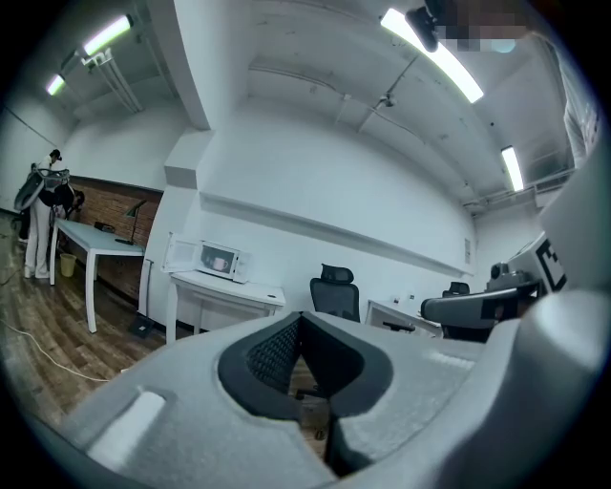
Q: Depth of the spot at [218, 315] from the viewer? Write numbers in words.
A: one hundred twenty-nine centimetres
Q: Depth to the microwave at [218, 260], please. Write numbers in words.
A: one hundred eight centimetres
Q: Which is at a greater distance from the camera, the spot at [311, 157] or the spot at [187, 306]?
A: the spot at [311, 157]
Q: From this vantage point, how far off is the spot at [359, 217]? Write numbers in words.
A: one hundred sixty-one centimetres
